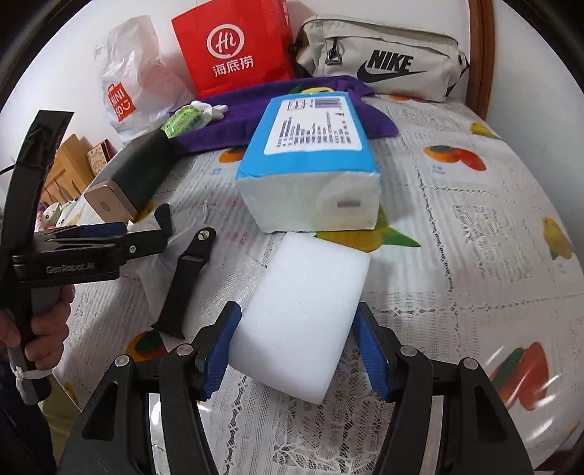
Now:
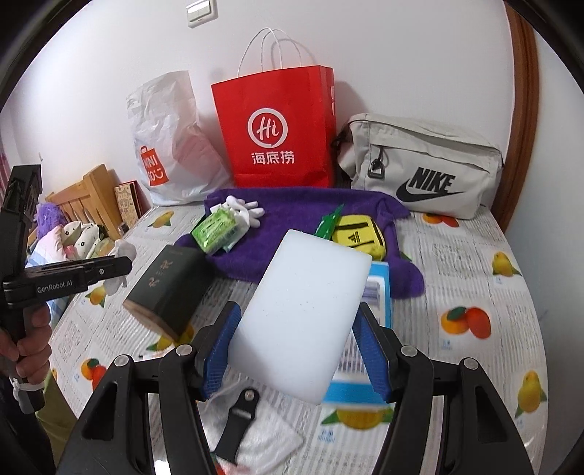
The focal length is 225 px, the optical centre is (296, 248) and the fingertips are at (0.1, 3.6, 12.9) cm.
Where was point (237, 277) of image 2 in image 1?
[200, 149]
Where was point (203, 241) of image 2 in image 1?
[167, 129]
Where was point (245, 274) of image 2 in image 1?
[207, 143]
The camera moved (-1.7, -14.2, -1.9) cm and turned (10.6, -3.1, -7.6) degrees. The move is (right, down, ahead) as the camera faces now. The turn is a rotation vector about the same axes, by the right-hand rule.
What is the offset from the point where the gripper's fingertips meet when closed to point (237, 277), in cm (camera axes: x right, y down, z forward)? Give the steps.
Same point in image 1: (200, 149)
Lens distortion: too large to triangulate
Estimated depth ~ 31.5 cm
Right of the camera ~ -8.5 cm
Down from the camera ~ 4.2 cm
Offset = (right, down, depth) - fingertips = (-8.5, 4.2, 31.5) - (0.1, 3.6, 12.9) = (-8.6, 0.6, 18.6) cm
Between the fingers? no
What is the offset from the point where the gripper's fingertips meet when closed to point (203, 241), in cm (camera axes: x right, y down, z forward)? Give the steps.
Same point in image 1: (167, 129)
Lens distortion: too large to triangulate
Estimated depth ~ 34.6 cm
Right of the camera ~ -15.2 cm
Down from the camera ~ -1.2 cm
Offset = (right, down, depth) - fingertips = (-15.2, -1.2, 34.6) - (0.1, 3.6, 12.9) = (-15.3, -4.8, 21.7) cm
Between the fingers? no
